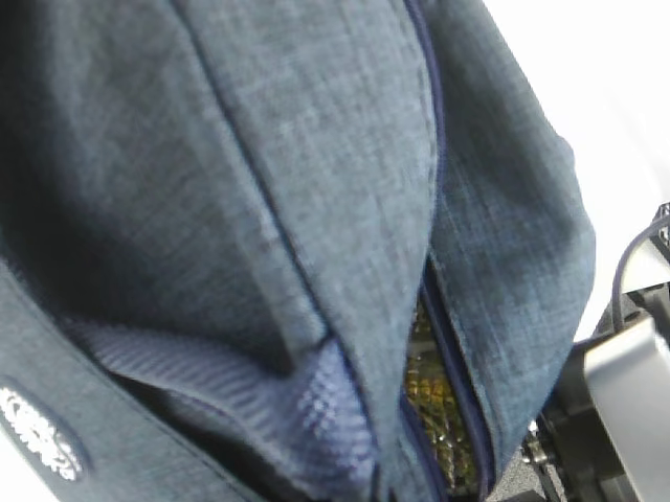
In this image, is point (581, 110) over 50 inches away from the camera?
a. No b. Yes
a.

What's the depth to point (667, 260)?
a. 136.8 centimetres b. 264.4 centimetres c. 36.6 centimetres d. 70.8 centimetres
d.

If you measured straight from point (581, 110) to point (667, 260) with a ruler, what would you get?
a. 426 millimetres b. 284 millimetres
b.

